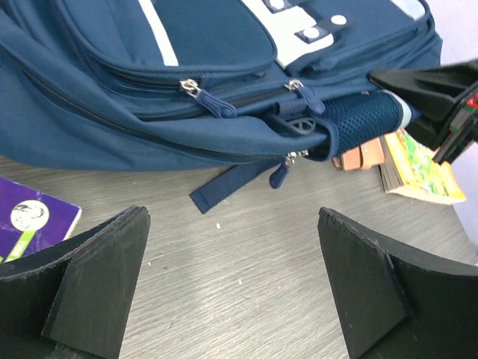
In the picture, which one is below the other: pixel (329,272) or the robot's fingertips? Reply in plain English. In the picture, pixel (329,272) is below the robot's fingertips.
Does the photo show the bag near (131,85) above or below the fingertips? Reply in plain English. In the photo, the bag near (131,85) is above the fingertips.
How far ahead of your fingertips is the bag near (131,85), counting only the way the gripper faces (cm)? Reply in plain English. In the pointing direction, the distance still to close between the jaws and the bag near (131,85) is 8.8 cm.
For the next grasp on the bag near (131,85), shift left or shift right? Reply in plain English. To bring the tool in line with the bag near (131,85), nudge it left.
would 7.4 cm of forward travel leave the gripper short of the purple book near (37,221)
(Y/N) N
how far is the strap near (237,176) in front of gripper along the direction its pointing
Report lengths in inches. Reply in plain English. Counting only the direction the gripper points, the strap near (237,176) is ahead of the jaw tips by 5.6 in.
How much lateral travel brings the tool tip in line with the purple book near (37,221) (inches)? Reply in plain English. To be in line with the purple book near (37,221), the fingertips should slide 5.7 in to the left.
